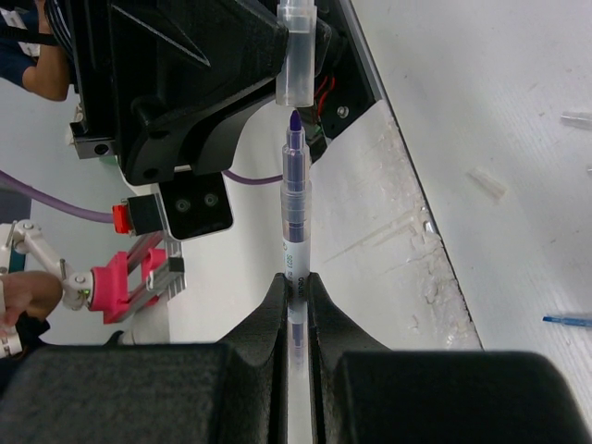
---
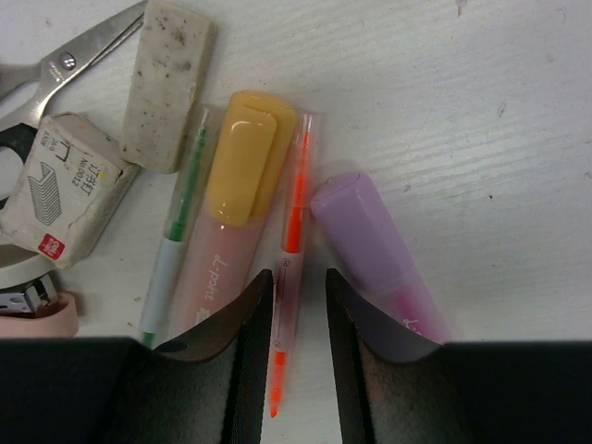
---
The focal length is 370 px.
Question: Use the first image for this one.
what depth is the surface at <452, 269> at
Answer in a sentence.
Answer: The surface at <452, 269> lies at roughly 30.8 cm from the camera.

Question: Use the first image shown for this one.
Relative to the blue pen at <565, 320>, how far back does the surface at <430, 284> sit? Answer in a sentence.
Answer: The distance from the camera to the surface at <430, 284> exceeds that to the blue pen at <565, 320> by 7.4 cm.

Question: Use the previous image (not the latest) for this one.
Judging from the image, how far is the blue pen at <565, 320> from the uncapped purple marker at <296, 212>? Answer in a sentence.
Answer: The distance of the blue pen at <565, 320> from the uncapped purple marker at <296, 212> is about 22.6 cm.

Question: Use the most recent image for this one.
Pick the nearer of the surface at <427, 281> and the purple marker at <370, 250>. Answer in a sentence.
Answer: Between the surface at <427, 281> and the purple marker at <370, 250>, the one that comes first in depth is the purple marker at <370, 250>.

